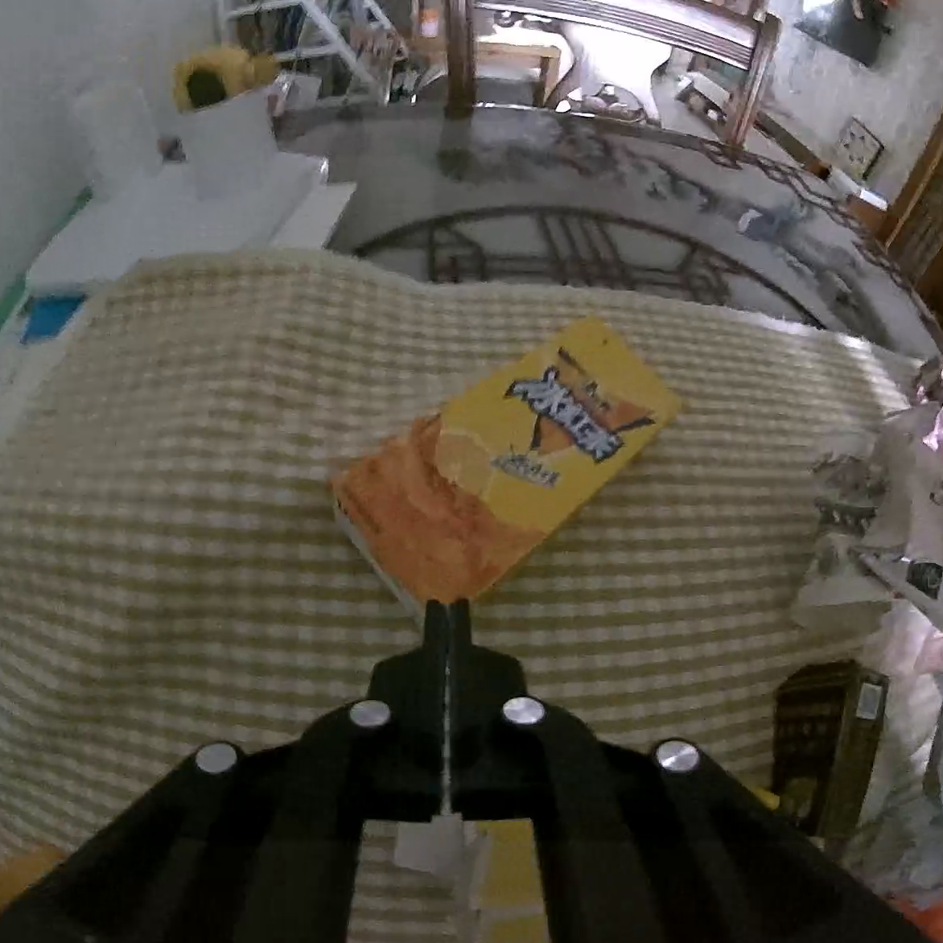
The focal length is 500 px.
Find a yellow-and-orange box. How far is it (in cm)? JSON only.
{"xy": [455, 498], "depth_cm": 16.1}
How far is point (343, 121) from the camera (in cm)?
38.9
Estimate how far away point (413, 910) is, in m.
0.129
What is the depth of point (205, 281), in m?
0.214
